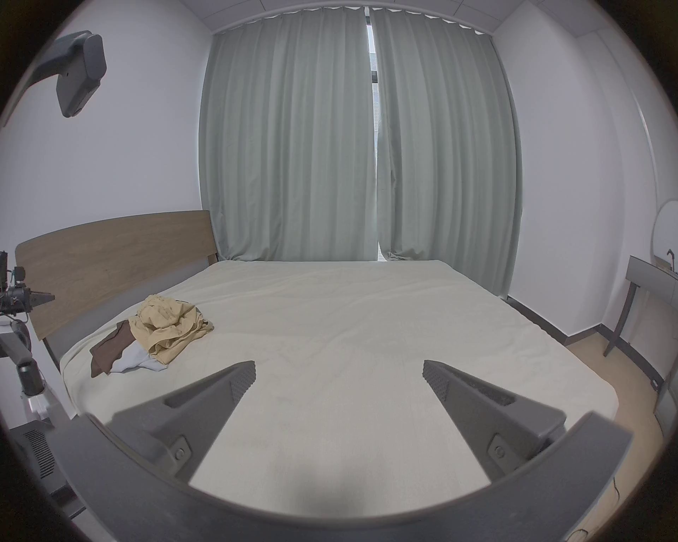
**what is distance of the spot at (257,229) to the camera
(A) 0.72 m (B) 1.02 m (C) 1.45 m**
C

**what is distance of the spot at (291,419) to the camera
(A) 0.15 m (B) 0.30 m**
B

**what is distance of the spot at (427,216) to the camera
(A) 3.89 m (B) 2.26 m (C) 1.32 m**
C

